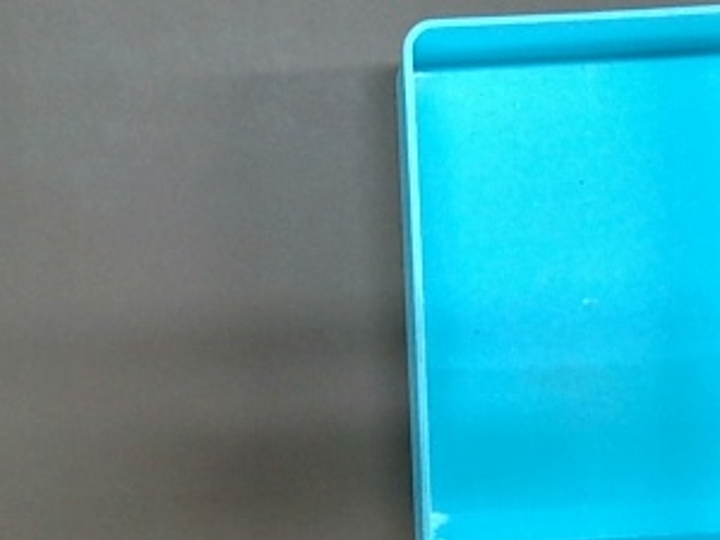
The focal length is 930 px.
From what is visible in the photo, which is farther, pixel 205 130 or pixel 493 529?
pixel 493 529

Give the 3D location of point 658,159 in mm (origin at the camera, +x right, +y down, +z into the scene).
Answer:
(177, -66, 573)

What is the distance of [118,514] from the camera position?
0.570 metres

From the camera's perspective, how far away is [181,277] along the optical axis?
55.7 centimetres

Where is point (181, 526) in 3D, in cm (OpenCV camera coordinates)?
(-11.3, 16.1, 57.4)

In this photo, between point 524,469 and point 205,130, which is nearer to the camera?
point 205,130

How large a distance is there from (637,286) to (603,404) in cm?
7.5

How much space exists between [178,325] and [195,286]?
0.026 metres

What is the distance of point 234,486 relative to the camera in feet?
1.884

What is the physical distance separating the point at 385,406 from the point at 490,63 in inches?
8.48

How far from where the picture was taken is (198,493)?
0.573 metres

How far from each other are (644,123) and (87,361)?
36.5 centimetres

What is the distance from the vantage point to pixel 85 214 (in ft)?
1.797

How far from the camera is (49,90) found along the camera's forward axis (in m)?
0.538

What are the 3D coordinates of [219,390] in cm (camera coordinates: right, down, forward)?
(-8.7, 7.4, 56.7)

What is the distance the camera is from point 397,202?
56.4 cm

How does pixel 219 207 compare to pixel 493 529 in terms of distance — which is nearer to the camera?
pixel 219 207

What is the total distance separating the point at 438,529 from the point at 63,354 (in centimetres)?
25.7

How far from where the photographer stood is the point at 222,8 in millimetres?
542

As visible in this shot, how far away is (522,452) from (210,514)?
19.8 centimetres

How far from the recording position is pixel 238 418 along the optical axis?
570mm
